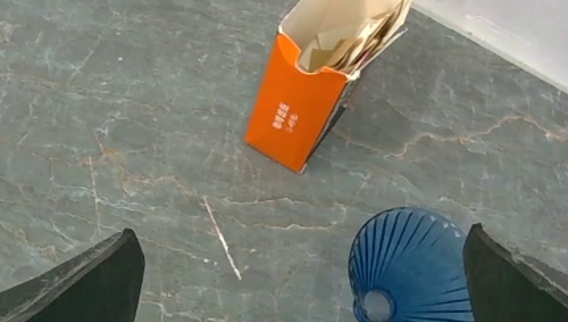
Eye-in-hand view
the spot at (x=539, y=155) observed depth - 52.5 centimeters
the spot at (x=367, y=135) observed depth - 49.3 centimeters
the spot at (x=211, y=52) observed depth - 50.0 centimeters
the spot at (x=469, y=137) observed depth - 51.7 centimeters
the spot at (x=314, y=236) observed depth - 43.9 centimeters
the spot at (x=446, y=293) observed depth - 36.6 centimeters
